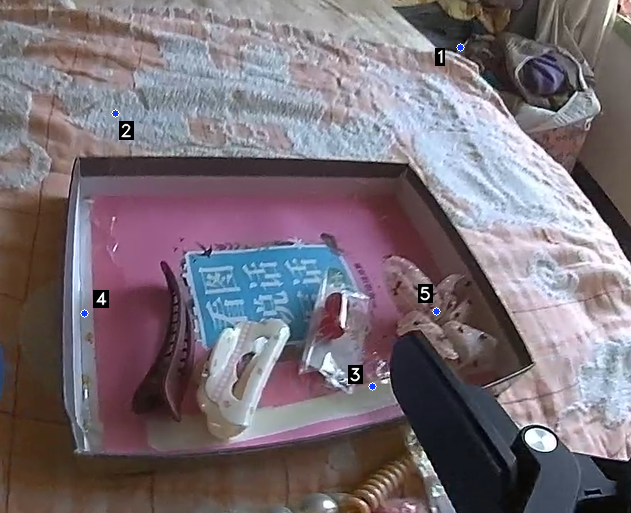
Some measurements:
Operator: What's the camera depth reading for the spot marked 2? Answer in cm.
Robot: 42.3 centimeters
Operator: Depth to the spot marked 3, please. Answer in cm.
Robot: 31.0 centimeters
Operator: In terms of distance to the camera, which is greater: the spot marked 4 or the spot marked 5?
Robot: the spot marked 5
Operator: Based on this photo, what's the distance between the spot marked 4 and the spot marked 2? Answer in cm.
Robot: 23.7 centimeters
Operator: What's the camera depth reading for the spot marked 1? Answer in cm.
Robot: 160.8 centimeters
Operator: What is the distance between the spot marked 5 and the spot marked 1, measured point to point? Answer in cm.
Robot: 156.6 centimeters
